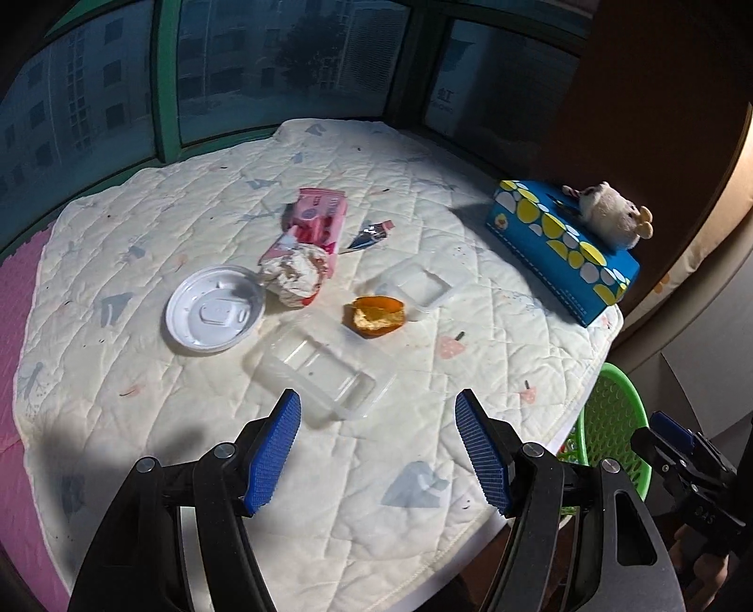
Is the orange peel wider than 2 centimeters in width? yes
If the robot picked up the pink wrapper and carried it over to the orange peel, would it move up or down in the image? down
Horizontal direction for moving the white round lid to the orange peel? (left/right) right
How does the small dark sachet compare with the crumpled paper ball in distance from the camera? Answer closer or farther. farther
In the wrist camera image, does the white round lid need to be moved right or left to be at the small dark sachet? right
